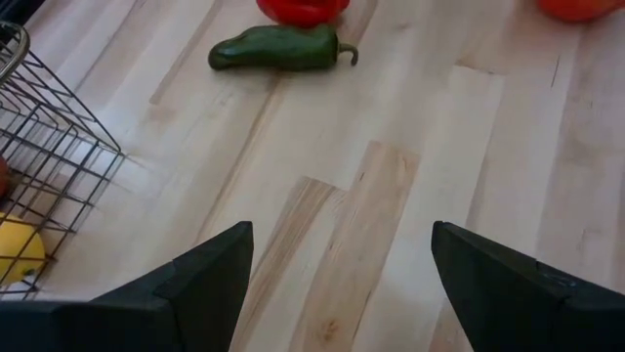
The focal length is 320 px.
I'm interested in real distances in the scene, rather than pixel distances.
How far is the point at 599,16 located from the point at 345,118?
0.222 metres

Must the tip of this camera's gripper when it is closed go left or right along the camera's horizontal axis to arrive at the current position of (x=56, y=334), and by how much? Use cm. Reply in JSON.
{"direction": "left", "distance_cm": 4.0}

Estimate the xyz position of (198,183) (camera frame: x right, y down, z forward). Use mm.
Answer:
(-100, 4, 272)

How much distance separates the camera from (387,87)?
10.94 inches

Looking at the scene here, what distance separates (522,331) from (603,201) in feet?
0.724

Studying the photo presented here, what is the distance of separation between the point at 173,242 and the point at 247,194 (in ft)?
0.235

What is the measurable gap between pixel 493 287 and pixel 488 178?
0.614 feet

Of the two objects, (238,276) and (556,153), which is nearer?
(238,276)

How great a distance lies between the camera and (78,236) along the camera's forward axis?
0.271m

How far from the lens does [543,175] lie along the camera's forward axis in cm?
23.2

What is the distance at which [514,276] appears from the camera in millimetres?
67

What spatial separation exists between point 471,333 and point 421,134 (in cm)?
19.6

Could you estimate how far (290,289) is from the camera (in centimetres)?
23.0

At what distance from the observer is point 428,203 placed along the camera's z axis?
23.7cm

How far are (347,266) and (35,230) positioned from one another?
0.854 feet

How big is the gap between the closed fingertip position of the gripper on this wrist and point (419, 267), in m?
0.136

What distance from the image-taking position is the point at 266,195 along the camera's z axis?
25.9 centimetres

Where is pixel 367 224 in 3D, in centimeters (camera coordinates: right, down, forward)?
(3.9, 3.4, 23.8)

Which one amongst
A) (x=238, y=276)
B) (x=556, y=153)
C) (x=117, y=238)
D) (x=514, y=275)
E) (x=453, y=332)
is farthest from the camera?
(x=117, y=238)

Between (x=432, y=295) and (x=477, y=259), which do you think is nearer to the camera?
(x=477, y=259)

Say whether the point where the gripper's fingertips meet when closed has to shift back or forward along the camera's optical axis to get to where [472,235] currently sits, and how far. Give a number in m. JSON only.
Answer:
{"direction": "back", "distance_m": 0.017}

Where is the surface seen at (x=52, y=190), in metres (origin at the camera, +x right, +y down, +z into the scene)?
(-0.246, 0.010, 0.292)

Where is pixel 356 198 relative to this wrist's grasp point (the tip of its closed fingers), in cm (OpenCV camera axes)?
(2.2, -0.4, 13.7)

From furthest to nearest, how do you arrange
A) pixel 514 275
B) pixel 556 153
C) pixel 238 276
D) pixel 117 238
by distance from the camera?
pixel 117 238 > pixel 556 153 > pixel 238 276 > pixel 514 275

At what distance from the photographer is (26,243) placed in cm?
23.4

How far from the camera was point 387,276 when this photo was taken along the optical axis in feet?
0.733

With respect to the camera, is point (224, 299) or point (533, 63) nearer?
point (224, 299)
